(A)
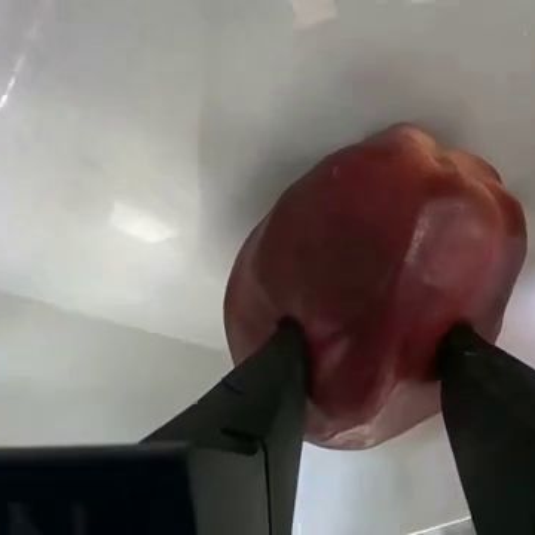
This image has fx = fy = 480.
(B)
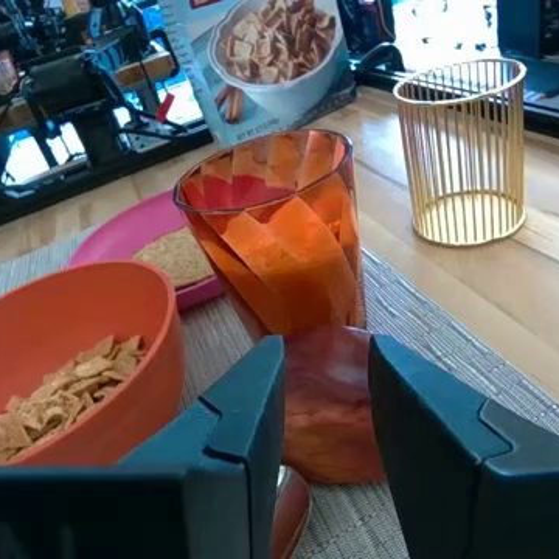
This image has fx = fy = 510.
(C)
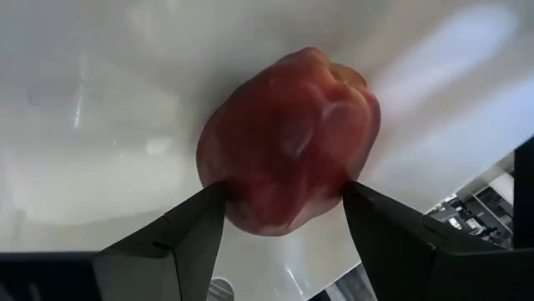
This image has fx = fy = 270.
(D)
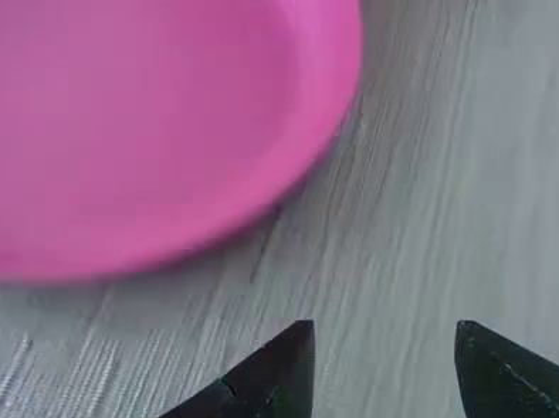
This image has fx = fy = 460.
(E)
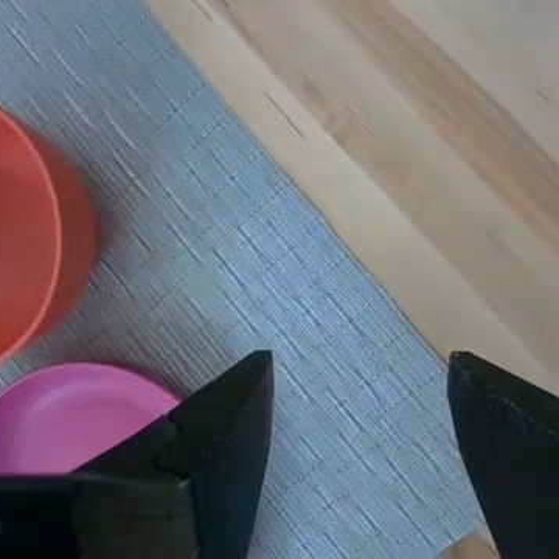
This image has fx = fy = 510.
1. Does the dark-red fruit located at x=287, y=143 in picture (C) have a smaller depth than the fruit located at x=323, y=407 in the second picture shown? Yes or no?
Yes
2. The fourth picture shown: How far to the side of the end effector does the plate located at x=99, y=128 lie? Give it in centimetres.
10.1 cm left
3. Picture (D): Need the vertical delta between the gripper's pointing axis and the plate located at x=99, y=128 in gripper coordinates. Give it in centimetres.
4.4 cm up
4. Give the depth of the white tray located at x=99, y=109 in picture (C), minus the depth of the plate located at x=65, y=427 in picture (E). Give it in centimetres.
-23.8 cm
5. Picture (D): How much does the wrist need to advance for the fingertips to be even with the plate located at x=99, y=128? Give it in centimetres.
Approx. 7.8 cm
